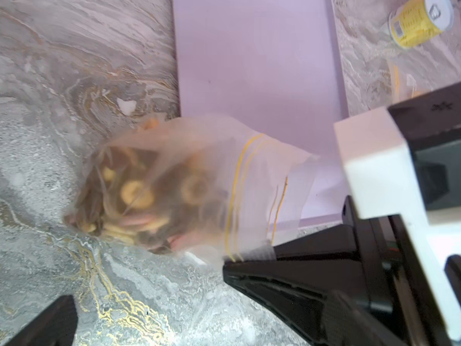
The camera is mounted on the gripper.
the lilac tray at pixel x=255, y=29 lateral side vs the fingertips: right
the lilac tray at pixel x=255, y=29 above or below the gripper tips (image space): above
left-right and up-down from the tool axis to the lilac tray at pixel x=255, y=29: right by 3.0 in; up by 3.0 in
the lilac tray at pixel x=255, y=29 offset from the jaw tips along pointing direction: 13.6 in
